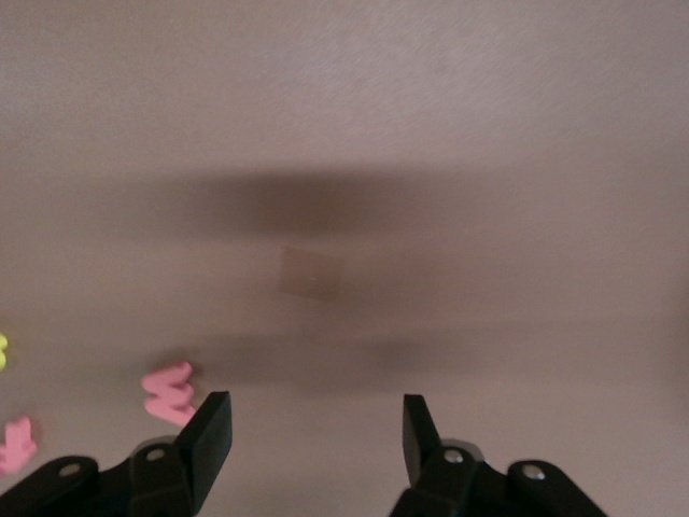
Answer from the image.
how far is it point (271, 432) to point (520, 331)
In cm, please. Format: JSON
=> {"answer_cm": 14.7}
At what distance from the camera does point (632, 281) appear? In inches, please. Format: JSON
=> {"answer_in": 7.9}
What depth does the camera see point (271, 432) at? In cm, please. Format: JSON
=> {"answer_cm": 23.5}
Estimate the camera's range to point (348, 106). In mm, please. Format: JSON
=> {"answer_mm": 184}
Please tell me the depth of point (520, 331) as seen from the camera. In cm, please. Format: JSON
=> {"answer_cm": 21.2}
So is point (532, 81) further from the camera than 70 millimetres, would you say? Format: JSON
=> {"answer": true}
